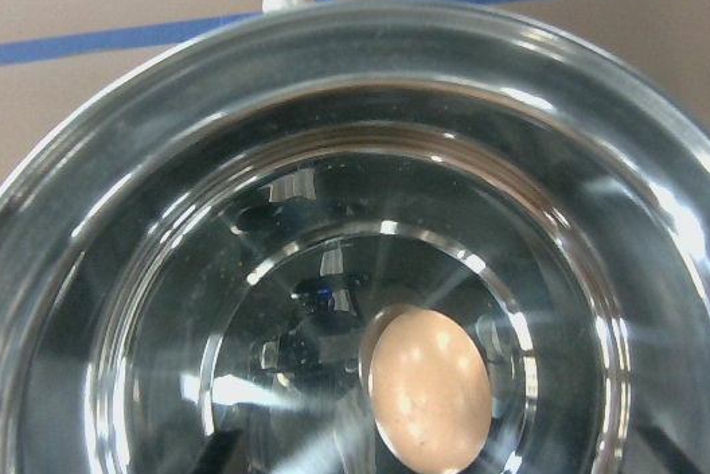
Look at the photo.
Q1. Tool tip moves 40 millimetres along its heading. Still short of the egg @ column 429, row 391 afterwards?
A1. Yes.

